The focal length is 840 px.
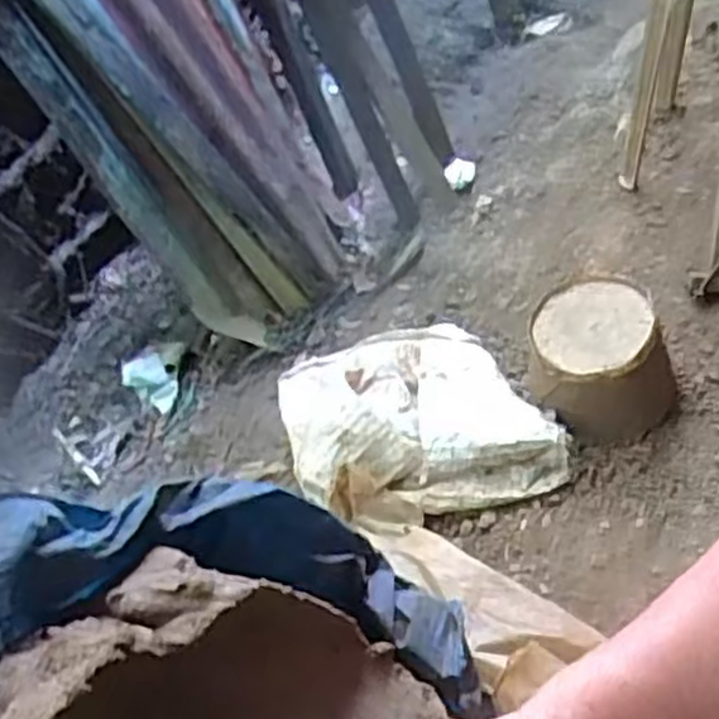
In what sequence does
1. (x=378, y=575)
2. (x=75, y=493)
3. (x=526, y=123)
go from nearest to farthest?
(x=378, y=575)
(x=75, y=493)
(x=526, y=123)

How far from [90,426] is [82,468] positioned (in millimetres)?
106

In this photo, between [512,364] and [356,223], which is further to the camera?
[356,223]

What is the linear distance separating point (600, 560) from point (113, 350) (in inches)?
53.26

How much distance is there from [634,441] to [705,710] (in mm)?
1052

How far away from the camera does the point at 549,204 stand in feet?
5.83

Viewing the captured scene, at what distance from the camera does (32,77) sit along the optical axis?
173.5 cm

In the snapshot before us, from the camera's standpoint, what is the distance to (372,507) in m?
1.29

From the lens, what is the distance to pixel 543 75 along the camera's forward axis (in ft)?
7.32

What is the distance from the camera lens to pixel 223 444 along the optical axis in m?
1.81

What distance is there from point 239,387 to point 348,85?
74.6 centimetres

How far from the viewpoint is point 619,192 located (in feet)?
5.58

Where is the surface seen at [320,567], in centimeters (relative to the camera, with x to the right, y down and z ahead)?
(-2.7, 14.7, 58.9)

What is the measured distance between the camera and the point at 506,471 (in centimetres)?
127.4

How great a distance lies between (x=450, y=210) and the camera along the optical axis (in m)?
1.96

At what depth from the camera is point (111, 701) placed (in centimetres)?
48.1

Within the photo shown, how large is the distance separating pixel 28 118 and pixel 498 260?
1041 mm

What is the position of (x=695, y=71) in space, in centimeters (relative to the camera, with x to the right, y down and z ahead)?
(74.9, -63.2, 188.7)

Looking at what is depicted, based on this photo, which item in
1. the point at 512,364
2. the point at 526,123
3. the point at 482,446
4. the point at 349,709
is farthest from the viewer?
the point at 526,123

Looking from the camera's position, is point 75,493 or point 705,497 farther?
point 75,493

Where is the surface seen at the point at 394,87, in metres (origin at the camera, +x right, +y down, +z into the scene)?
(0.102, -0.649, 2.194)

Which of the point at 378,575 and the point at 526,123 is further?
the point at 526,123

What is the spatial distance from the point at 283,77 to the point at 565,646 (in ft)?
5.37
